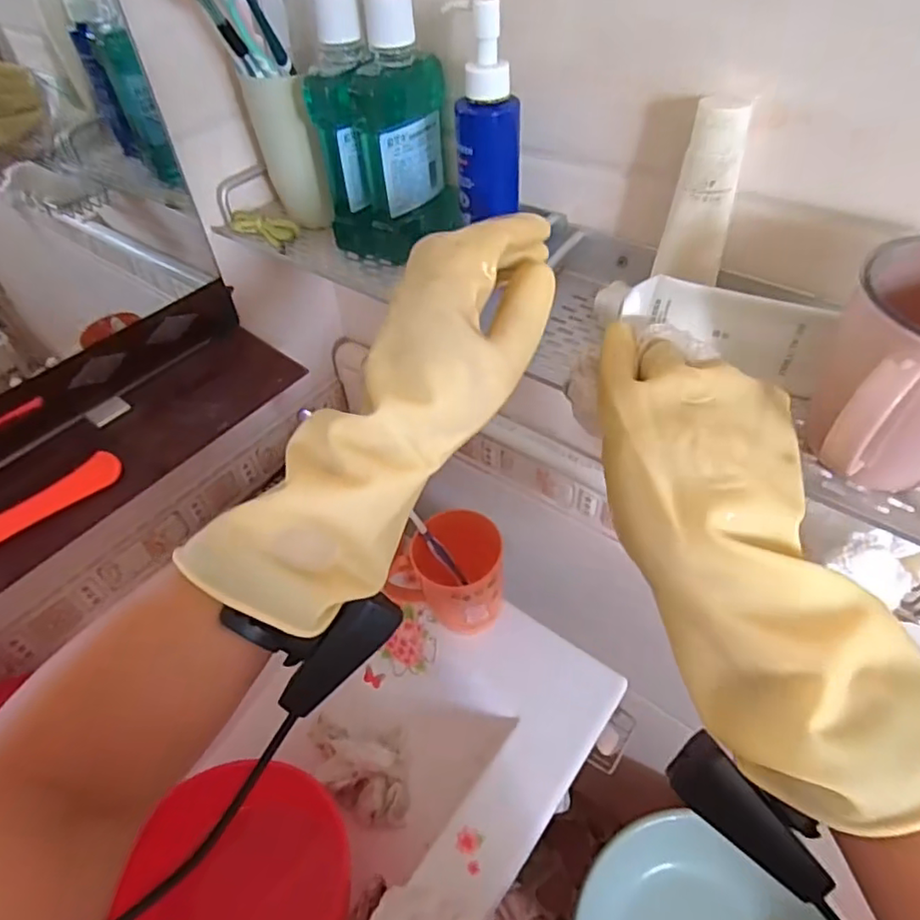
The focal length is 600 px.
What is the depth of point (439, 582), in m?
0.515
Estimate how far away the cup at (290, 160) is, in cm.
49.0
